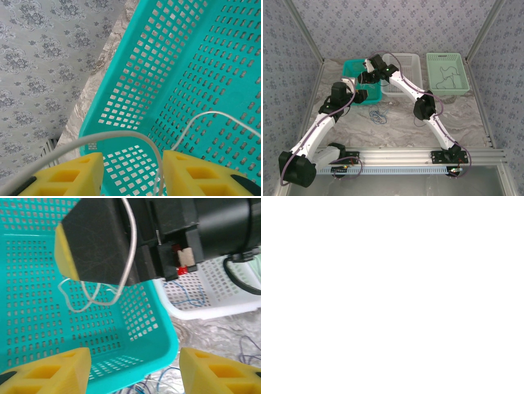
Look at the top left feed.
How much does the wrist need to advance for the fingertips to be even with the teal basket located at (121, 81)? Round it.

6 inches.

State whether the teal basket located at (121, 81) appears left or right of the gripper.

Left.

